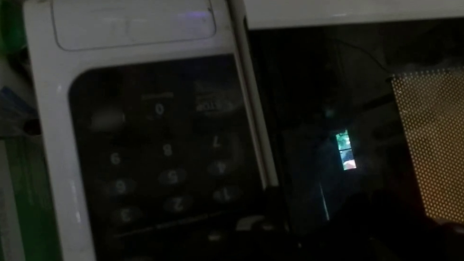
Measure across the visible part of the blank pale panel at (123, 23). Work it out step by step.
Physical size ≈ 7.4 cm
Edges: (53, 23), (214, 23)
Apparent size = 214 - 53 = 161 px
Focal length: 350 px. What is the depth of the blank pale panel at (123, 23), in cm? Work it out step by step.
Depth = focal length * physical size / apparent size = 350 * 7.4 / 161 = 16.1 cm
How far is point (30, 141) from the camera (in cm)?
29.1
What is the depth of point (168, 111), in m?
0.166
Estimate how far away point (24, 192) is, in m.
0.291
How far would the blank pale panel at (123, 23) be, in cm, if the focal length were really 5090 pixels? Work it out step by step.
Depth = focal length * physical size / apparent size = 5090 * 7.4 / 161 = 234.0 cm
